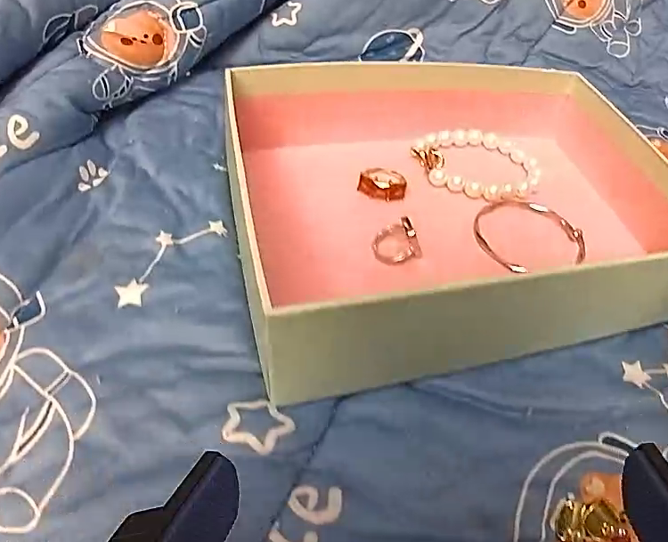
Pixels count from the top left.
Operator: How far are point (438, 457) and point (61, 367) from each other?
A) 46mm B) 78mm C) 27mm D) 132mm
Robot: D
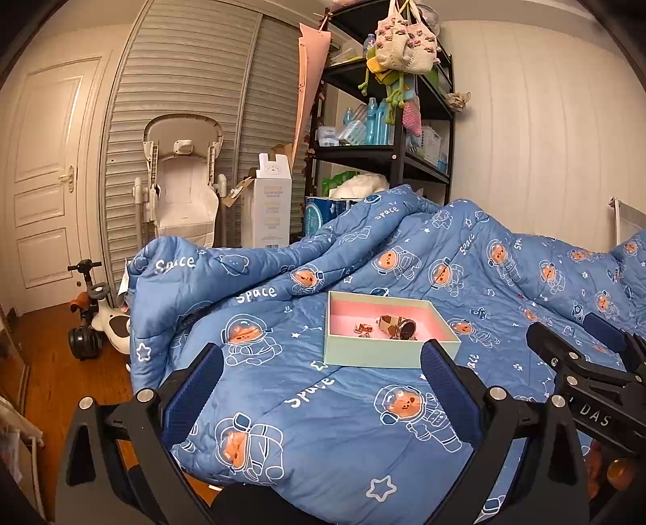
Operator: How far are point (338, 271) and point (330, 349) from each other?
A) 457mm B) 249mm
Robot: B
